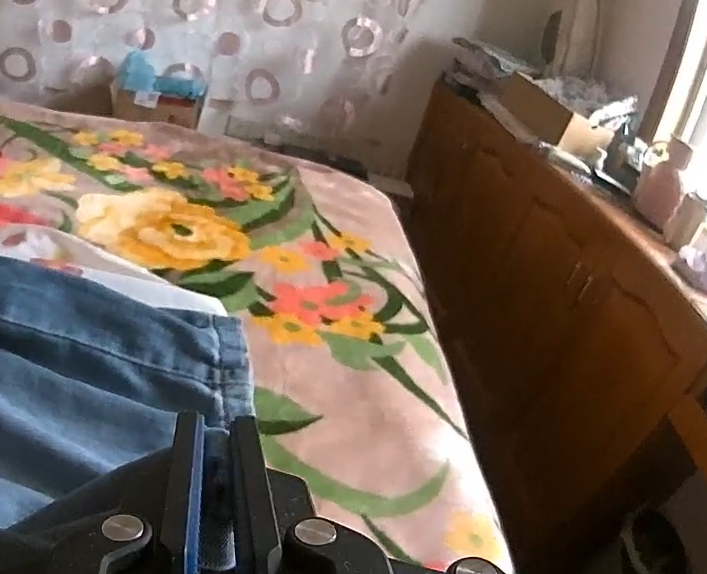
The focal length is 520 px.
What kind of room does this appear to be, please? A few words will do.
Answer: A bedroom
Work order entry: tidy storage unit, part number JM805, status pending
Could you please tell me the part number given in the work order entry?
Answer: Part number JM805
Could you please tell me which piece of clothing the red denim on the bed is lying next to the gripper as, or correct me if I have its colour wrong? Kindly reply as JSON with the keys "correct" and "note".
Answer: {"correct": false, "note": "The denim next to the gripper is blue, not red."}
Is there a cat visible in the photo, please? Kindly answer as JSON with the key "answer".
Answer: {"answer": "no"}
camera distance: the wooden cabinets @ (591, 306) less than the floral bedspread @ (311, 322)? Answer yes or no.
Answer: no
